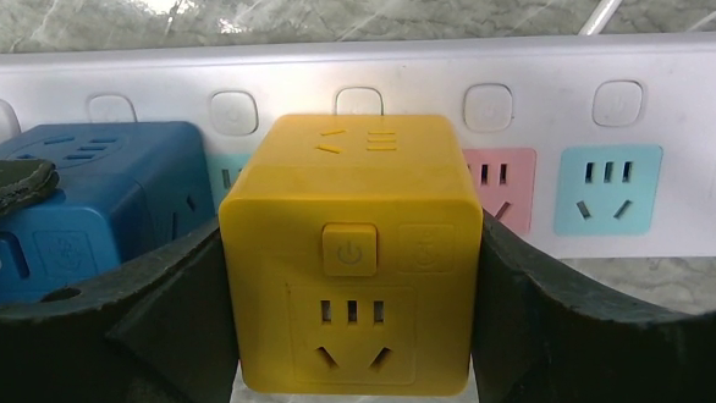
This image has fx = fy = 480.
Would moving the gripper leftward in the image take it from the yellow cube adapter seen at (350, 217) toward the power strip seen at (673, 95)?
no
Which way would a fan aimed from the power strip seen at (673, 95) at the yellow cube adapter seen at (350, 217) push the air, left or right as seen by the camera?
left
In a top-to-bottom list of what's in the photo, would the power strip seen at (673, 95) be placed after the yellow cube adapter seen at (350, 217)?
no
